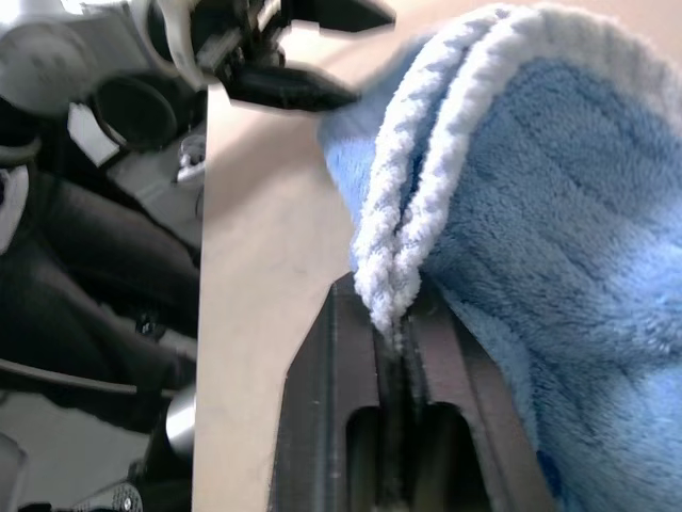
> Not the pixel distance, the real one: how far is pixel x=423, y=238 from pixel x=668, y=150? Reply in plain English.
From pixel x=423, y=238 to pixel x=668, y=150 it is 5.7 cm.
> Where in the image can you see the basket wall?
The camera can't see the basket wall from here.
> From this vantage point, how far off is pixel x=258, y=415? Reply in plain English.
In camera coordinates, pixel x=258, y=415 has a depth of 19.5 cm.
> At which pixel can you see the towel, and how far away, in cm?
x=400, y=229, 7.0 cm
